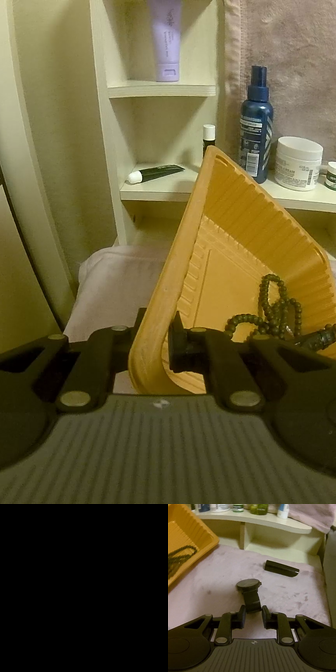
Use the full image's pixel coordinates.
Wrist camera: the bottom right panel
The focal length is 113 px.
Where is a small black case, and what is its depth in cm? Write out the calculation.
Pixel: (281, 568)
Endpoints: (264, 564), (298, 573)
Span in pixels = √((298 - 264)² + (573 - 564)²) = 35 px
Actual span ≈ 7.9 cm
Distance = focal length × actual span / span in pixels = 113 × 7.9 / 35 = 25.5 cm
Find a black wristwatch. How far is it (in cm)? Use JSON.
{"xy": [249, 585], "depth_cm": 18.4}
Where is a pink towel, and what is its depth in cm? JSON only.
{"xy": [218, 573], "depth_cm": 23.7}
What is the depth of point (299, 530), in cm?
22.2
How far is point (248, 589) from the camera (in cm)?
18.0
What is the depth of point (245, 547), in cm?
31.5
